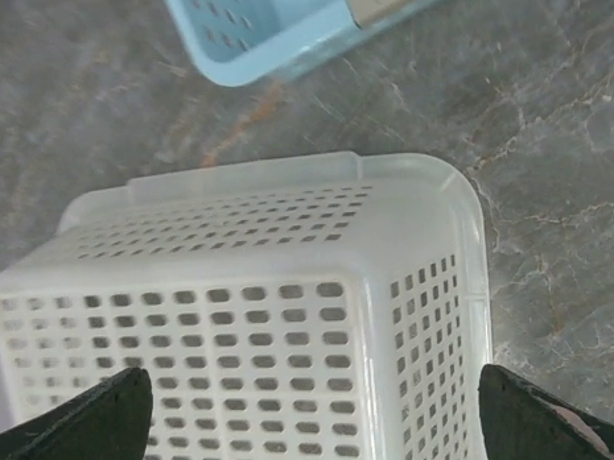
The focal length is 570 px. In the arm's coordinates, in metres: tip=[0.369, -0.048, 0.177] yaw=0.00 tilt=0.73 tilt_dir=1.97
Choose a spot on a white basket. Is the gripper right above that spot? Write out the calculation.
White basket: pixel (276, 281)
Spot straight below the gripper: (374, 317)
Offset right in the image ≈ -0.039 m
Offset up in the image ≈ 0.012 m
Image right, in the arm's axes = (cos(yaw), sin(yaw)) = (cos(0.00), sin(0.00)) = (1.000, 0.000)
Image up, in the arm's axes = (-sin(yaw), cos(yaw)) = (0.000, 1.000)
Move = offset right * image right + offset up * image up = -0.039 * (1.000, 0.000) + 0.012 * (0.000, 1.000) = (-0.039, 0.012) m
Target = tip + move = (0.369, -0.048) + (-0.039, 0.012) = (0.330, -0.036) m
Length of the move = sqrt((-0.039)^2 + 0.012^2) = 0.041 m
Lined up (within 0.02 m)? 0.041 >= 0.02, so no
